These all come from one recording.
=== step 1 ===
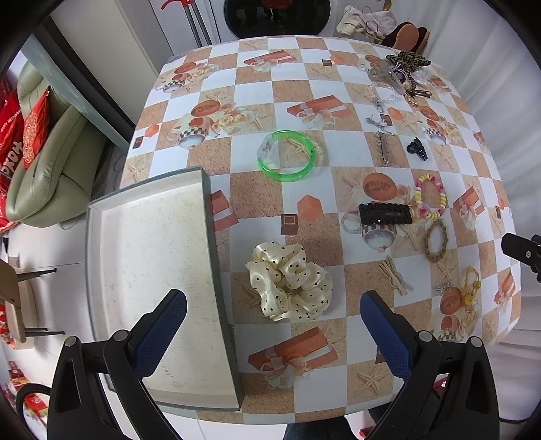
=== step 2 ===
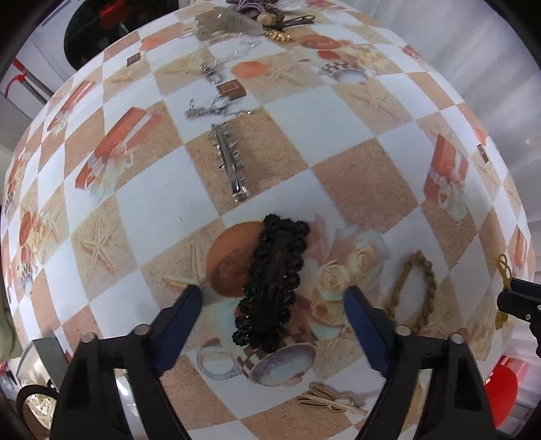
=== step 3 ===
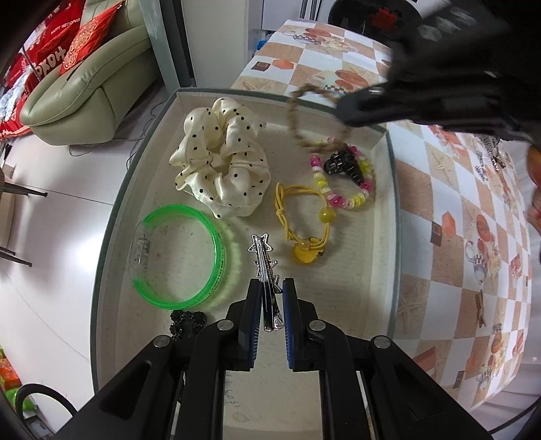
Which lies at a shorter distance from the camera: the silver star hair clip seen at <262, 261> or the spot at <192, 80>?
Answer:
silver star hair clip seen at <262, 261>
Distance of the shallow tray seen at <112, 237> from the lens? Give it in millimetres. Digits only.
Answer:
119
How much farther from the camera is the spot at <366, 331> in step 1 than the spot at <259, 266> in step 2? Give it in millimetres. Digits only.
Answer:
97
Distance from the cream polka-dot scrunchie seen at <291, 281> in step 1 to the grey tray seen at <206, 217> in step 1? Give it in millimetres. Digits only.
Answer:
113
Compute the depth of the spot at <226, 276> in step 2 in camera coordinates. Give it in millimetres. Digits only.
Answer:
119
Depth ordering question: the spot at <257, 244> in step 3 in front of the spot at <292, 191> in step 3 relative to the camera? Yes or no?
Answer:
yes
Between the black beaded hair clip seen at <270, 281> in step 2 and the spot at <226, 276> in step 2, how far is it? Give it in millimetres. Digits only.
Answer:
27
